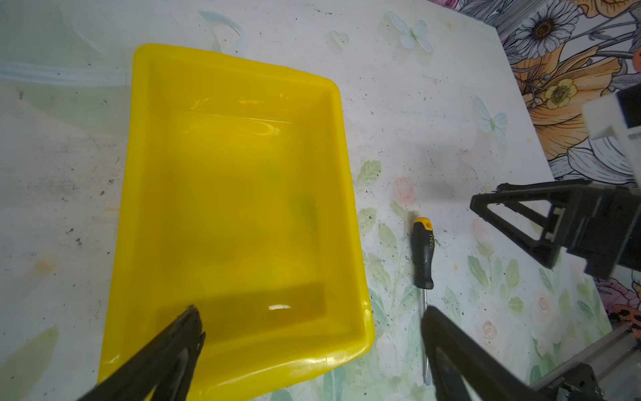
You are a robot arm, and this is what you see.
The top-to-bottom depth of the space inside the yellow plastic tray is 7.2 centimetres.
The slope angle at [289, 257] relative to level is 1°.
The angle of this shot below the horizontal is 63°.
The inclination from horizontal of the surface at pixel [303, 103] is 89°.
